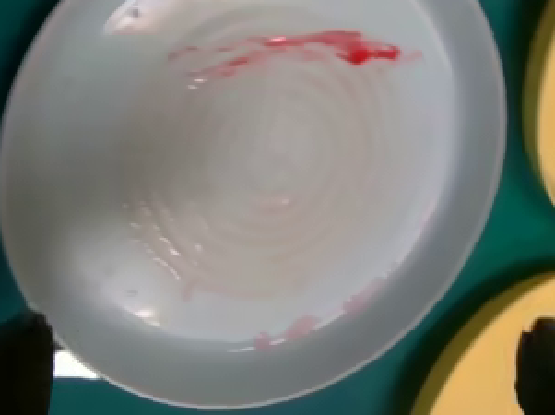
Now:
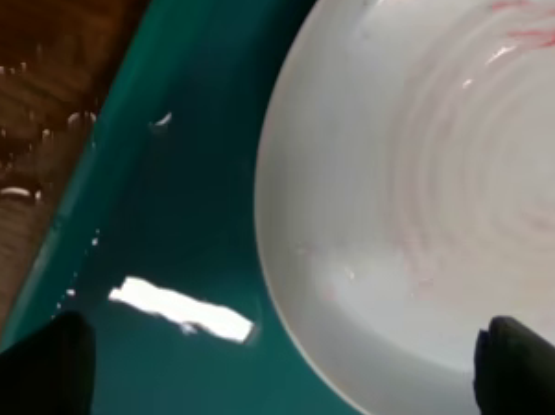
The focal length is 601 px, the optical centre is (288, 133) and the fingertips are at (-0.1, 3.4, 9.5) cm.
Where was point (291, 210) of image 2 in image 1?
[54, 257]
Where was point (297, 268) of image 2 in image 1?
[77, 304]
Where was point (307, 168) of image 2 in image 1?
[57, 219]
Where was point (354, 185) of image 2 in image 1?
[105, 221]
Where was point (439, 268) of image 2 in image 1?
[201, 266]
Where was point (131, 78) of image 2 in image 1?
out of view
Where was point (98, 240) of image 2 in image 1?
out of view
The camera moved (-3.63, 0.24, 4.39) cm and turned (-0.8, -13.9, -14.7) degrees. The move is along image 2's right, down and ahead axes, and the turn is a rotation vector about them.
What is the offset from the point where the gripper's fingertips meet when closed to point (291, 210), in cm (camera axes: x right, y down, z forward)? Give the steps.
Match in image 1: (54, 257)
Lens distortion: small
Corrected for the turn = (54, 257) rotated by (0.8, 13.9, 14.7) degrees = (188, 199)
Parallax in x = 188 - 291 = -103 px
Pixels from centre = 188 - 288 = -100 px
Depth = (focal length * move right - pixels from centre * move ahead) / parallax = (601 * (-3.63) - (-100) * 4.39) / (-103) = (-2181.63 - (-439)) / (-103) = -1742.63 / (-103) = 16.9 cm
Right of the camera = (x - centre x) * depth / focal length = (291 - 288) * 16.9 / 601 = 0.1 cm
Down from the camera = (y - centre y) * depth / focal length = (210 - 133) * 16.9 / 601 = 2.2 cm
Offset = (right, down, depth) - fingertips = (0.1, 2.2, 16.9) - (-0.1, 3.4, 9.5) = (0.2, -1.2, 7.4) cm
Is that point where the fingertips would close? no
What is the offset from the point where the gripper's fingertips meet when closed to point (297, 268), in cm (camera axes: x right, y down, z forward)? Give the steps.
Match in image 1: (77, 304)
Lens distortion: small
Corrected for the turn = (77, 304) rotated by (0.8, 13.9, 14.7) degrees = (197, 248)
Parallax in x = 197 - 297 = -100 px
Pixels from centre = 197 - 288 = -91 px
Depth = (focal length * move right - pixels from centre * move ahead) / parallax = (601 * (-3.63) - (-91) * 4.39) / (-100) = (-2181.63 - (-399.49)) / (-100) = -1782.14 / (-100) = 17.8 cm
Right of the camera = (x - centre x) * depth / focal length = (297 - 288) * 17.8 / 601 = 0.3 cm
Down from the camera = (y - centre y) * depth / focal length = (268 - 133) * 17.8 / 601 = 4.0 cm
Offset = (right, down, depth) - fingertips = (0.3, 4.0, 17.8) - (-0.1, 3.4, 9.5) = (0.4, 0.6, 8.3) cm
Is that point where the fingertips would close? no
